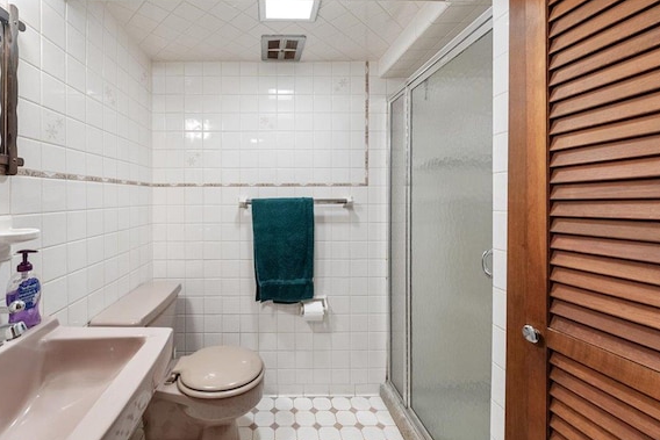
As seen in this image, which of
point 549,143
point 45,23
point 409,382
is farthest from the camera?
point 409,382

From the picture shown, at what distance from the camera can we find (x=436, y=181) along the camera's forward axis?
1390mm

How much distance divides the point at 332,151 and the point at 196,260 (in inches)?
40.2

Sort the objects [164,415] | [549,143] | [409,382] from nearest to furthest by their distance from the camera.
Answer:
[549,143] → [164,415] → [409,382]

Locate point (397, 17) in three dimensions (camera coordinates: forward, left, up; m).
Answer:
(1.45, -0.30, 0.90)

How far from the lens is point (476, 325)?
3.68 feet

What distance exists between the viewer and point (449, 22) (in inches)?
50.8

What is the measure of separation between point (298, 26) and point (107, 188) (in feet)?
3.64

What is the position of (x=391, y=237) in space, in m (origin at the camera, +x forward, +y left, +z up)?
(1.92, -0.36, -0.10)

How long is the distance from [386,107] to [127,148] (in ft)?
4.61

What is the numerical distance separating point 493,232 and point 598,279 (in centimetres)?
33

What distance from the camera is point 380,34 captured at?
1596 millimetres

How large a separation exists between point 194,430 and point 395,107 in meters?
1.88

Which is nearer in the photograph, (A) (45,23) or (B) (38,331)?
(B) (38,331)

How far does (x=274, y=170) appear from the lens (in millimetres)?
1893

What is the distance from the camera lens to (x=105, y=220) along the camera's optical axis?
1.36 metres

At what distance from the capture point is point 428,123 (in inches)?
56.9

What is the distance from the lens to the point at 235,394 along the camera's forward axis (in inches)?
50.4

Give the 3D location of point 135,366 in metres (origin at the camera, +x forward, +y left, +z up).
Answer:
(0.73, 0.44, -0.33)

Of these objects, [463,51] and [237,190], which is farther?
[237,190]

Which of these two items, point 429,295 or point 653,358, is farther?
point 429,295

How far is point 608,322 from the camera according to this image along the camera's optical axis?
604mm

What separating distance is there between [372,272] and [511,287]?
1178 millimetres
